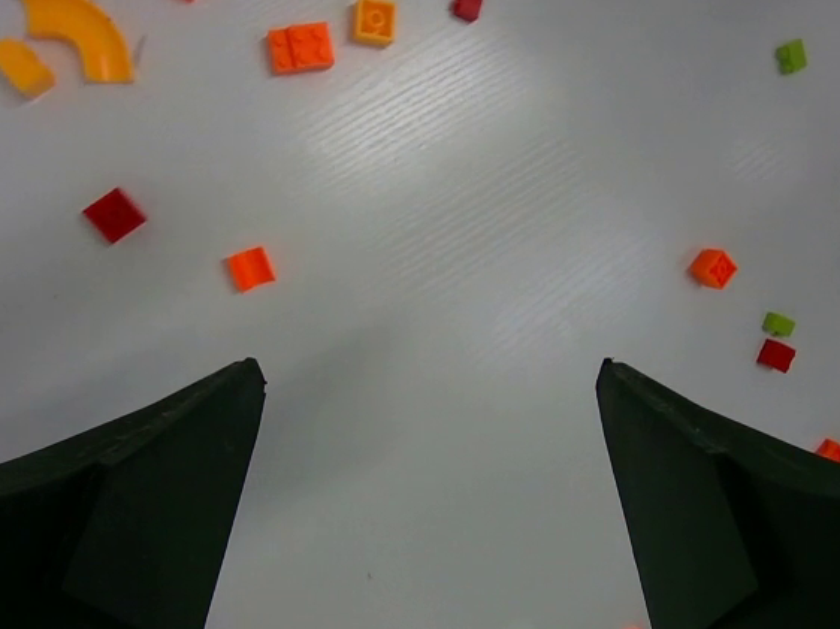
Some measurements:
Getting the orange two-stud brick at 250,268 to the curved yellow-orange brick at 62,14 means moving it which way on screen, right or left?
left
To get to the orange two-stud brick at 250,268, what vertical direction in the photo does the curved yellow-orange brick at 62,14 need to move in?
down
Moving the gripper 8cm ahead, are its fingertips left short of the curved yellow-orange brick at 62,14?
Yep.
